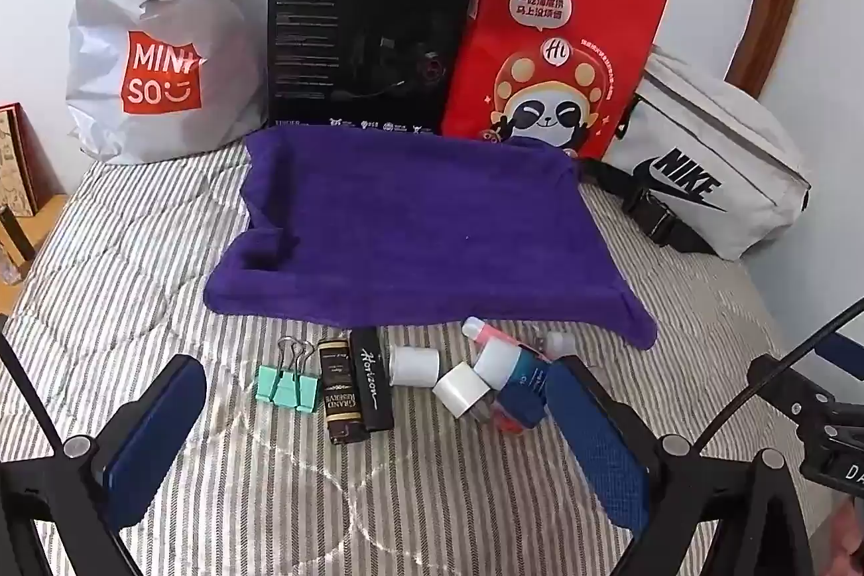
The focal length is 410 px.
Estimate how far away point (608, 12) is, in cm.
35.0
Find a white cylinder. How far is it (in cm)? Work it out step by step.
Location: (415, 366)
Endpoints: (389, 365), (439, 368)
Size in pixels = √((439 − 389)² + (368 − 365)²) = 50 px
True size ≈ 3.5 cm
Distance from the camera = focal length × true size ÷ size in pixels = 410 × 3.5 ÷ 50 = 28.7 cm
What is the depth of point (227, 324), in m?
0.301
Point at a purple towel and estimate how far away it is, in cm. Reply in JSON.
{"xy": [367, 228], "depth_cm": 37.9}
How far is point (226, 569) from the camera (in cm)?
17.7
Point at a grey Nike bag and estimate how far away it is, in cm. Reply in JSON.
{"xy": [699, 144], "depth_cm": 38.7}
